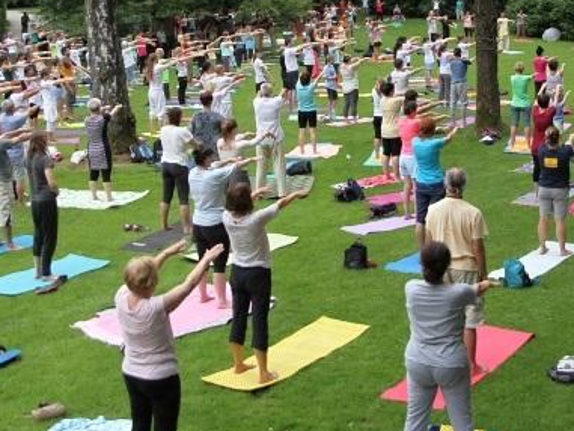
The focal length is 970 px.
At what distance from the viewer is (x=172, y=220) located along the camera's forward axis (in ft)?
51.9

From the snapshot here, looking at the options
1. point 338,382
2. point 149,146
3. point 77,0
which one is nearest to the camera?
point 338,382

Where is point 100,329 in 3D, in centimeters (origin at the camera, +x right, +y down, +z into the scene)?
(-205, 124, 1100)

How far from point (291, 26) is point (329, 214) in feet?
102

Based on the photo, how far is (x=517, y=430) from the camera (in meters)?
8.00

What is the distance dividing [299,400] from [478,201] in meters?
7.80

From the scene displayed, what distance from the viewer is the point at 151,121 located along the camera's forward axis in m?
24.9

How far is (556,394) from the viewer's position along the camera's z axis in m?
8.63

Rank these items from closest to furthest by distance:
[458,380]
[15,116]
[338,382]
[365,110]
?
[458,380] < [338,382] < [15,116] < [365,110]

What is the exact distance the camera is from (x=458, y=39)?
135 ft

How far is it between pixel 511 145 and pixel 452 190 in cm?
1141

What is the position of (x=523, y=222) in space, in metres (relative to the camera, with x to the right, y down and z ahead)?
(3.54, 0.10, 14.39)

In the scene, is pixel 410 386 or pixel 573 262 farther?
pixel 573 262

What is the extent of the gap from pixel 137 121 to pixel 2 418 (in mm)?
17845

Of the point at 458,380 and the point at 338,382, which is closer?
the point at 458,380

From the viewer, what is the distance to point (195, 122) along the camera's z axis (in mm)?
14800

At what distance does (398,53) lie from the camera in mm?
22845

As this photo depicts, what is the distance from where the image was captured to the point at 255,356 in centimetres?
980

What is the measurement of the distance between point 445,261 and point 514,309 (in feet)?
14.4

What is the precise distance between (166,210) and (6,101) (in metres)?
3.77

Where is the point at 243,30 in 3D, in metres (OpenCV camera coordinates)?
(-1.71, -7.22, 37.75)

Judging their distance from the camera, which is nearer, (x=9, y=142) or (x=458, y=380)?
(x=458, y=380)

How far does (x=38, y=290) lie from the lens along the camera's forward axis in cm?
1248
